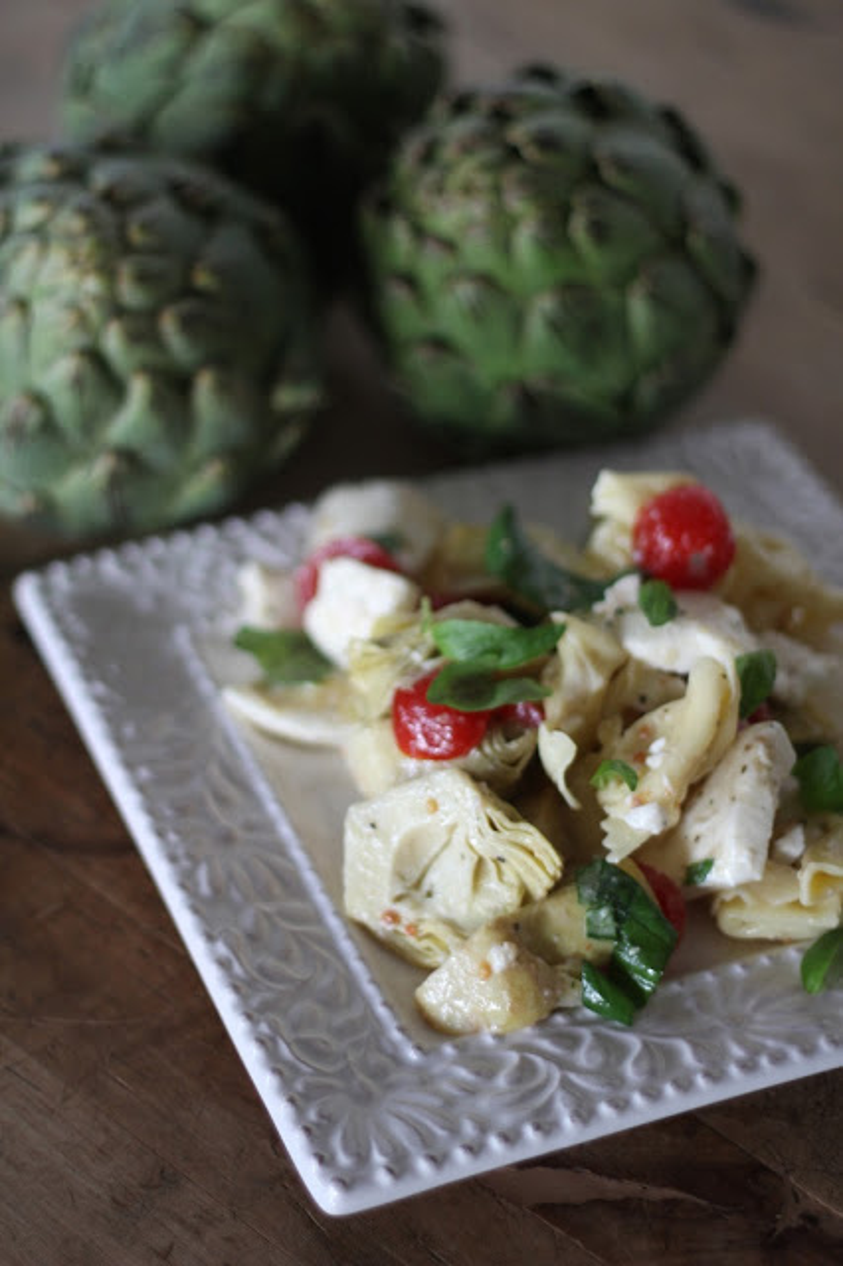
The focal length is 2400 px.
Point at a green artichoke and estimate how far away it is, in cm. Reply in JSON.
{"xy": [553, 262], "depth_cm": 60.0}
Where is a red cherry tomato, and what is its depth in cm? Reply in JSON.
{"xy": [339, 550], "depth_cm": 56.9}
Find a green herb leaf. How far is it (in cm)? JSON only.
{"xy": [630, 940], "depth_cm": 48.4}
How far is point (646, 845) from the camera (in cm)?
50.9
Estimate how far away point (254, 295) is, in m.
0.607
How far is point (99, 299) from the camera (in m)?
0.583
